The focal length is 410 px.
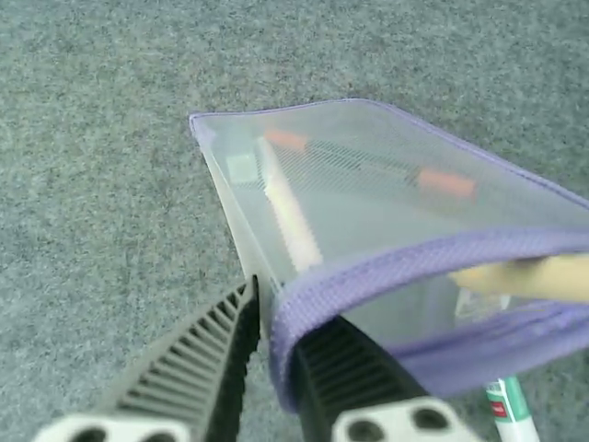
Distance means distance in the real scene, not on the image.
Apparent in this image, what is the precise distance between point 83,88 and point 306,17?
0.168 metres

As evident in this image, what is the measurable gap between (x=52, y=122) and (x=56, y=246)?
0.280 feet

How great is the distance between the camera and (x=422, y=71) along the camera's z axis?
12.00 inches

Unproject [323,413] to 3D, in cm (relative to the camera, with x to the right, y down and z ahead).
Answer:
(0.6, 3.8, 8.2)

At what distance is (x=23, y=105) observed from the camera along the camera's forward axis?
284mm

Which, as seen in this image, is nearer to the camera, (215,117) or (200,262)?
(200,262)

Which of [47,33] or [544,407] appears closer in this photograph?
[544,407]

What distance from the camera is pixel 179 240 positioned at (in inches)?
10.51

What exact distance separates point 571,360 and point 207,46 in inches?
12.68

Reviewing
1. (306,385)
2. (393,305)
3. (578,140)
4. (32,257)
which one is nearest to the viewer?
(306,385)

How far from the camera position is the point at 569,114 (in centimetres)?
30.2

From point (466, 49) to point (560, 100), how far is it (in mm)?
78

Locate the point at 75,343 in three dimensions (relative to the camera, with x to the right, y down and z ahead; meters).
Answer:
(-0.130, 0.073, 0.250)

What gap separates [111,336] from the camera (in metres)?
0.252

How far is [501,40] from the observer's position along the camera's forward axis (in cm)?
31.4

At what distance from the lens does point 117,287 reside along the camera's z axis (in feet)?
0.850

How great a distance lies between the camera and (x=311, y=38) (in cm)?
30.7
